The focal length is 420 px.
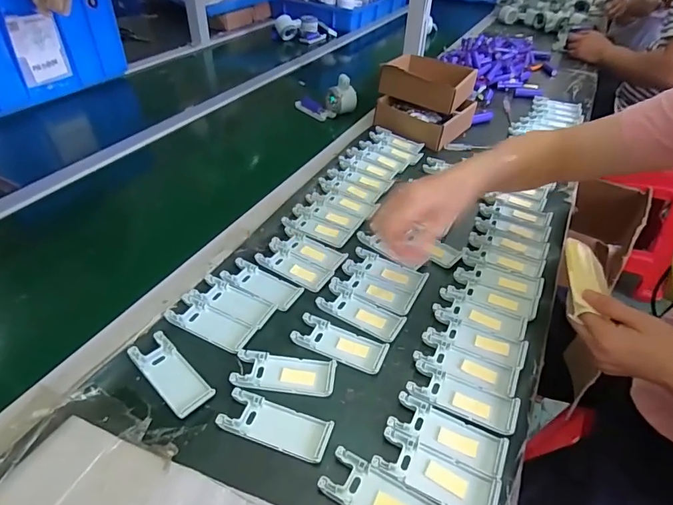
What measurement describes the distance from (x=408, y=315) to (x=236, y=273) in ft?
0.736

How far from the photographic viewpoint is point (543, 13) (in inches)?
62.27

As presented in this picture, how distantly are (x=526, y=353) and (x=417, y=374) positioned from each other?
0.404ft

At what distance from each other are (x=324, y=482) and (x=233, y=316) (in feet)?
0.698

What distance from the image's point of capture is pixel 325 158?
2.548 feet

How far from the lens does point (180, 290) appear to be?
51.7cm

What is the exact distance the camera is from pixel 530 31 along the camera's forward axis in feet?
5.212

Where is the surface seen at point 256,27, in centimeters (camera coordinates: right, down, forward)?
(-29.3, -82.0, 153.2)

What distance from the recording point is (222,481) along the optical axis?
34.8cm

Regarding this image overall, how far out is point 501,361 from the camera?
17.86 inches

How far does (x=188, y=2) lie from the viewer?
1233 millimetres

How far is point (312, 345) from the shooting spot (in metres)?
0.466

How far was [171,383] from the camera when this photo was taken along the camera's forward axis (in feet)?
1.396

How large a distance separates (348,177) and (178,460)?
501 mm

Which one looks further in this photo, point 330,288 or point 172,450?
point 330,288

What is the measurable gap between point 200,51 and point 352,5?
1.812ft

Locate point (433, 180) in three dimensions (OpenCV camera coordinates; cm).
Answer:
(10.2, -7.6, 44.1)

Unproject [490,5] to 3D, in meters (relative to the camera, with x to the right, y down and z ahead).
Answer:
(0.691, -1.110, 1.889)

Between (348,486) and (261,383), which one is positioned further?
(261,383)

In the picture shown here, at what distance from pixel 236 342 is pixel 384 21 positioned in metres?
1.589

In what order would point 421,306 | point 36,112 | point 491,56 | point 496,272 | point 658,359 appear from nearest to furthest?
1. point 658,359
2. point 421,306
3. point 496,272
4. point 36,112
5. point 491,56

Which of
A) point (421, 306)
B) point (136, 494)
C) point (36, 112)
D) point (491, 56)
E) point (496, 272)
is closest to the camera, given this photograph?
point (136, 494)

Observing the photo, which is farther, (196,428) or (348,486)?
(196,428)
